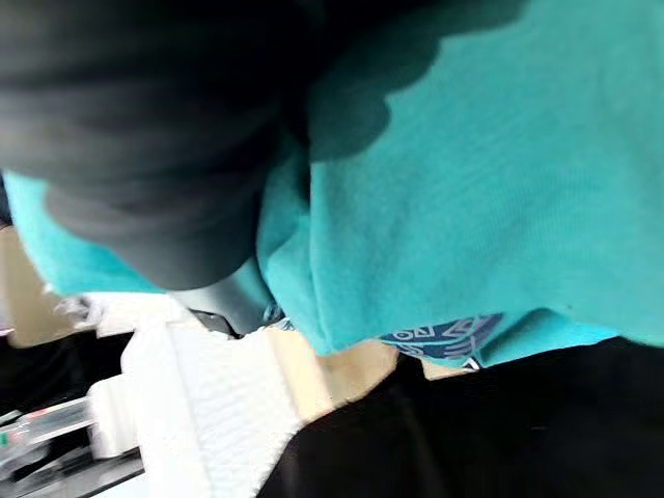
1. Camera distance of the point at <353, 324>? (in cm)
8cm
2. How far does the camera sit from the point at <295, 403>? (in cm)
39cm
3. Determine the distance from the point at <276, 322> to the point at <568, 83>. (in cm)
9cm
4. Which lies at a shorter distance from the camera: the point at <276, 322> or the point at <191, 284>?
The point at <191, 284>
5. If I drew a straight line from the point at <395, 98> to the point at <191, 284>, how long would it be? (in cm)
6cm
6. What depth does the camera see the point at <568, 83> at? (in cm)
5cm
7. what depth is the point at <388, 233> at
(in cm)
7cm
